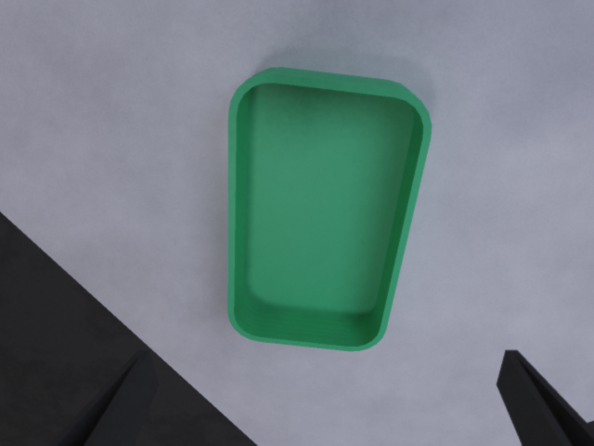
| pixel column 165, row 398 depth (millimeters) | 265 |
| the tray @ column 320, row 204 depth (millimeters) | 190 |
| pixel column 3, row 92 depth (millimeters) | 184 |
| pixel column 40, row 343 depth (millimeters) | 252 |
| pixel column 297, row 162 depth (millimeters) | 182 |
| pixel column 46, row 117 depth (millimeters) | 187 |
